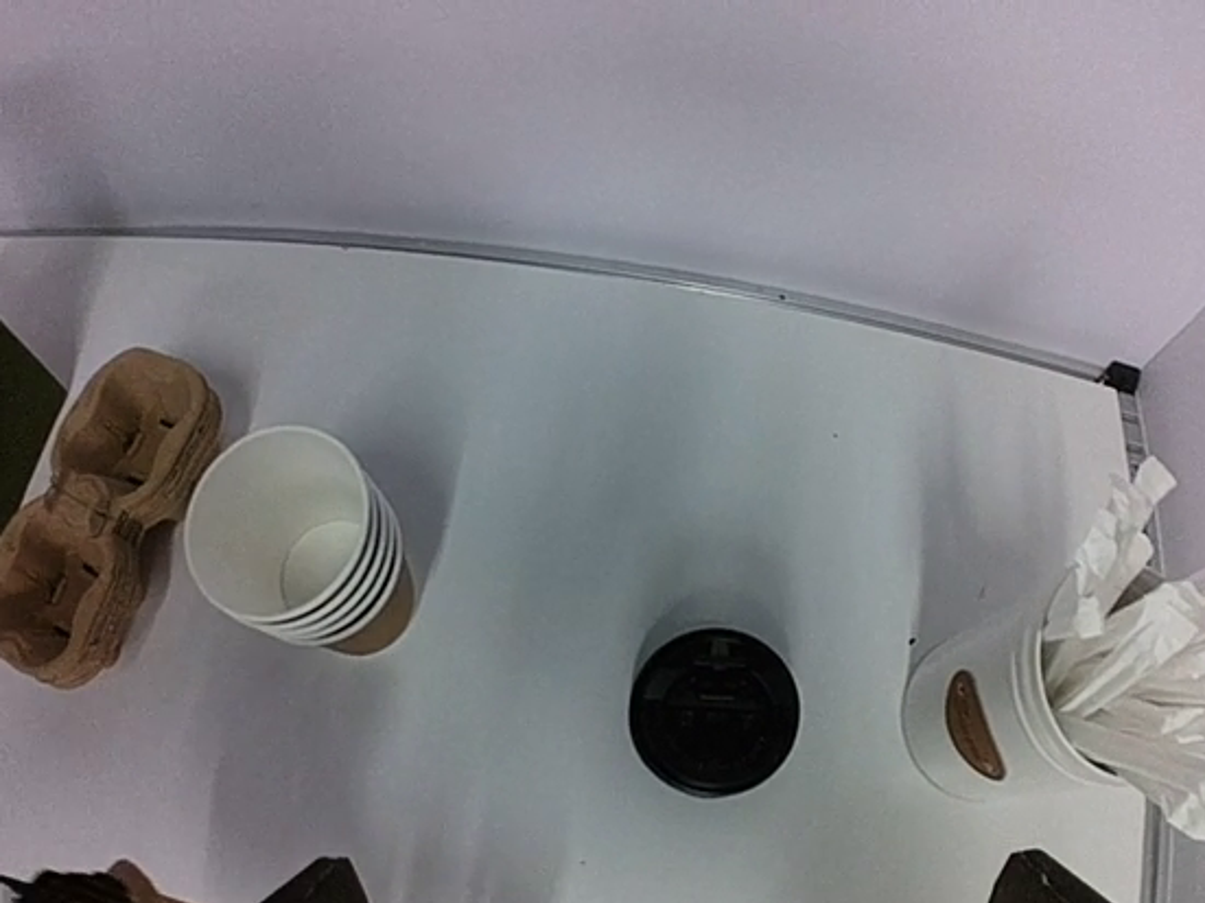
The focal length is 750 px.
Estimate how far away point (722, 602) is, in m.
0.443
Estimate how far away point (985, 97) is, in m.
0.370
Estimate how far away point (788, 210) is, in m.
0.484
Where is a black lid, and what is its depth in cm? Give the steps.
Position in the image: (711, 720)
Edge pixels: (630, 713), (797, 713)
Size in pixels = 797 - 630 = 167 px
Actual size ≈ 8.6 cm
Depth = focal length * actual size / size in pixels = 750 * 8.6 / 167 = 38.6 cm
